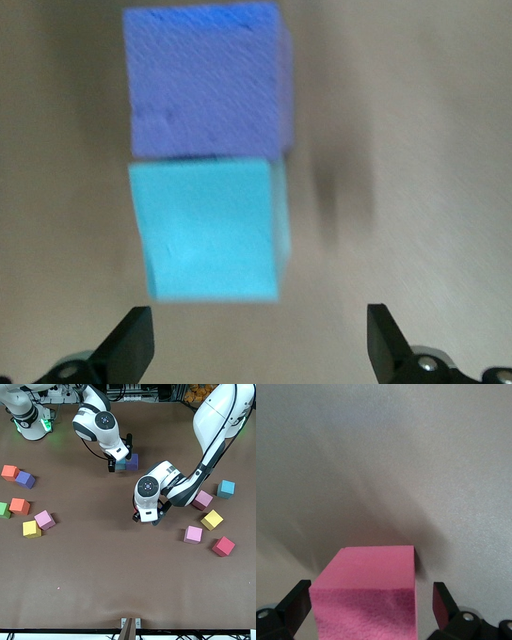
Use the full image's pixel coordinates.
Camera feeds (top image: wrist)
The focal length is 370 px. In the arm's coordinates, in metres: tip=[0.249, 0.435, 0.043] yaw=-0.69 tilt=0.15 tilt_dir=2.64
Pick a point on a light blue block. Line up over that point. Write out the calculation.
Light blue block: at (212, 226)
Where the gripper would land: (276, 269)
Gap right in the picture ≈ -0.018 m
Gap up in the picture ≈ 0.041 m
Picture right, in the arm's axes = (cos(yaw), sin(yaw)) = (cos(-0.69), sin(-0.69)) = (0.771, -0.637)
Picture up, in the arm's axes = (-sin(yaw), cos(yaw)) = (0.637, 0.771)
Move = gap right × picture right + gap up × picture up = -0.018 × (0.771, -0.637) + 0.041 × (0.637, 0.771) = (0.012, 0.043) m
Goal = tip + move = (0.249, 0.435) + (0.012, 0.043) = (0.261, 0.478) m
Length of the move = √(0.012² + 0.043²) = 0.045 m
Lined up before the move (within 0.02 m)? 0.045 ≥ 0.02, so no
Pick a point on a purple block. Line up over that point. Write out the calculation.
Purple block: at (208, 80)
Where the gripper would land: (276, 269)
Gap right in the picture ≈ -0.017 m
Gap up in the picture ≈ 0.100 m
Picture right, in the arm's axes = (cos(yaw), sin(yaw)) = (cos(-0.69), sin(-0.69)) = (0.771, -0.637)
Picture up, in the arm's axes = (-sin(yaw), cos(yaw)) = (0.637, 0.771)
Move = gap right × picture right + gap up × picture up = -0.017 × (0.771, -0.637) + 0.100 × (0.637, 0.771) = (0.051, 0.088) m
Goal = tip + move = (0.249, 0.435) + (0.051, 0.088) = (0.300, 0.523) m
Length of the move = √(0.051² + 0.088²) = 0.102 m
Lined up before the move (within 0.02 m)? 0.102 ≥ 0.02, so no
